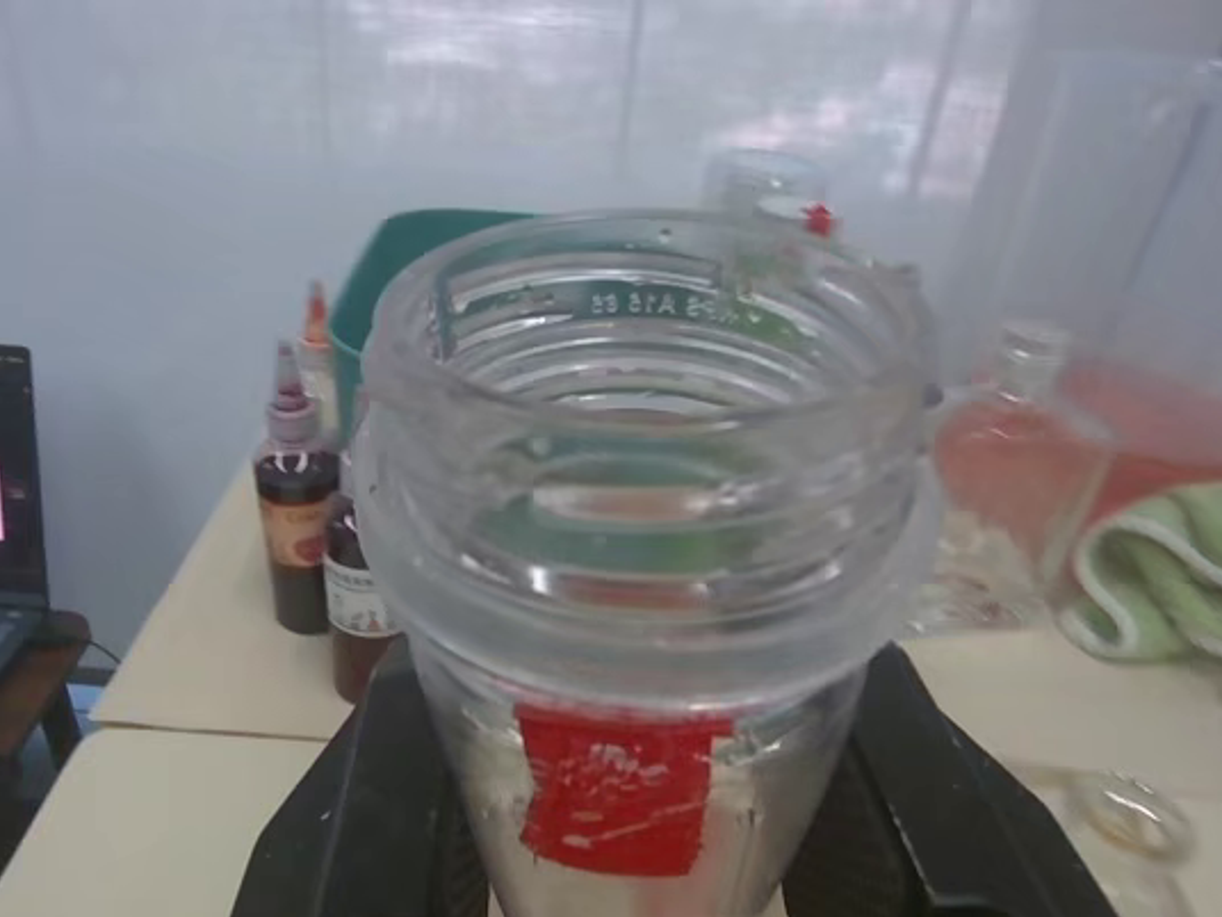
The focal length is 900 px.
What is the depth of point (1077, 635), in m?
0.471
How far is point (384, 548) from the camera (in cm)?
6.4
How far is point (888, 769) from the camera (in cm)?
6.3
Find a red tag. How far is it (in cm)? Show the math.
Pixel: (621, 788)
Edge pixels: (534, 788), (704, 799)
Apparent span = √((704 − 534)² + (799 − 788)²) = 170 px
True span ≈ 1.1 cm
Depth = focal length × true span ÷ apparent span = 900 × 1.1 ÷ 170 = 5.8 cm
